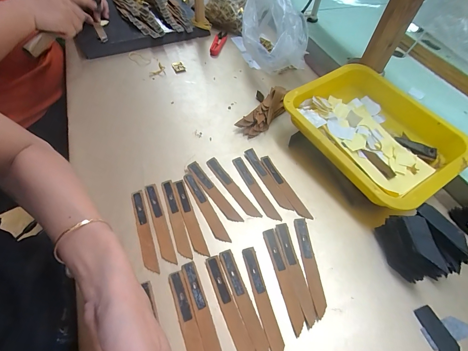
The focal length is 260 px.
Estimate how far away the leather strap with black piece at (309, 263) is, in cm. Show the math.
Opposite edges: (298, 218), (322, 316)
Physical size ≈ 13.0 cm
Size in pixels = sqrt((322 - 298)^2 + (316 - 218)^2) = 101 px
Distance = focal length * physical size / size in pixels = 260 * 13.0 / 101 = 33.5 cm
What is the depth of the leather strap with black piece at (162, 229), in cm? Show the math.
Opposite edges: (150, 184), (171, 263)
Physical size ≈ 11.2 cm
Size in pixels = sqrt((171 - 150)^2 + (263 - 184)^2) = 82 px
Distance = focal length * physical size / size in pixels = 260 * 11.2 / 82 = 35.5 cm
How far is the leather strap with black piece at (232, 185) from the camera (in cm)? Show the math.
Opposite edges: (209, 159), (256, 217)
Physical size ≈ 11.5 cm
Size in pixels = sqrt((256 - 209)^2 + (217 - 159)^2) = 75 px
Distance = focal length * physical size / size in pixels = 260 * 11.5 / 75 = 39.9 cm
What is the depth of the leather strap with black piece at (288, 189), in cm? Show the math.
Opposite edges: (262, 157), (307, 218)
Physical size ≈ 11.9 cm
Size in pixels = sqrt((307 - 262)^2 + (218 - 157)^2) = 76 px
Distance = focal length * physical size / size in pixels = 260 * 11.9 / 76 = 40.7 cm
